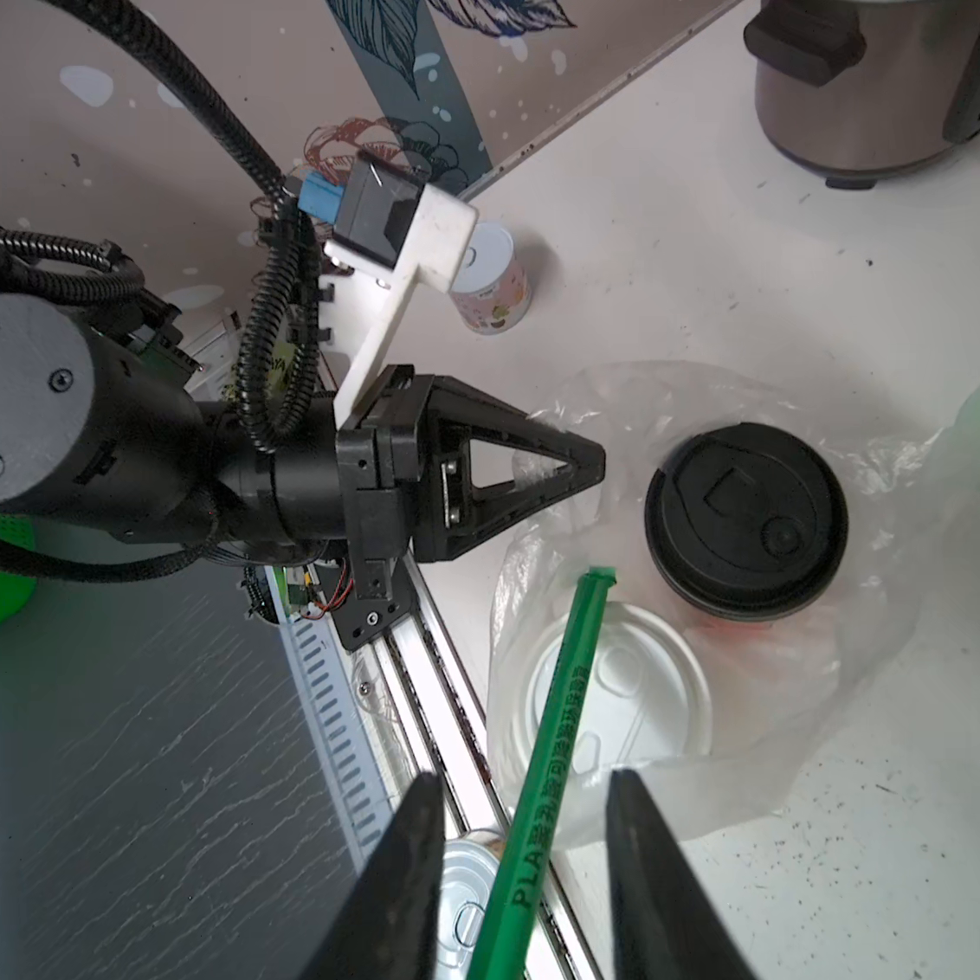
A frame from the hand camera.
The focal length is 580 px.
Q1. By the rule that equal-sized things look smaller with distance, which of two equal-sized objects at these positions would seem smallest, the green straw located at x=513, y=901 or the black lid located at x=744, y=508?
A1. The black lid.

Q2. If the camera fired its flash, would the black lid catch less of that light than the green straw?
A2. Yes.

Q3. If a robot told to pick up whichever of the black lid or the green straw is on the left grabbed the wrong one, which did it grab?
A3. The black lid.

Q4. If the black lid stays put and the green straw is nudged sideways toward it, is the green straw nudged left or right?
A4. Right.

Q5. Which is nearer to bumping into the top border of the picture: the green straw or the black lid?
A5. The black lid.

